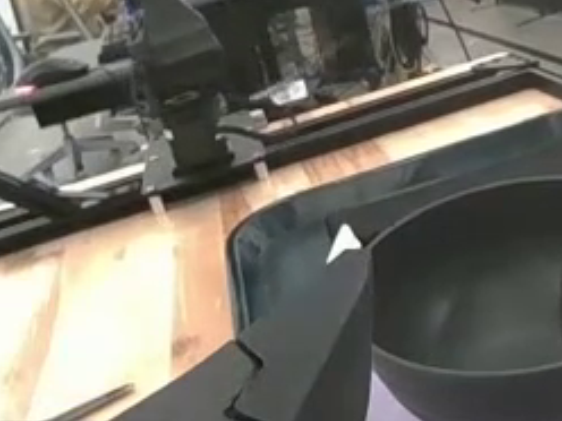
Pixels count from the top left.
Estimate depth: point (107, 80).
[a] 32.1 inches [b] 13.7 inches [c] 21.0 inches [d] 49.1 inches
d
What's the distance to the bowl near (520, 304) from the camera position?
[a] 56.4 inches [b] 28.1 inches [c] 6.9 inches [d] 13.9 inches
d
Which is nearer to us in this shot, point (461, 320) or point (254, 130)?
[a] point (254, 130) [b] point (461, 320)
b
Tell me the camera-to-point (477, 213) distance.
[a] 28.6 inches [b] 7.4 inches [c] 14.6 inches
c
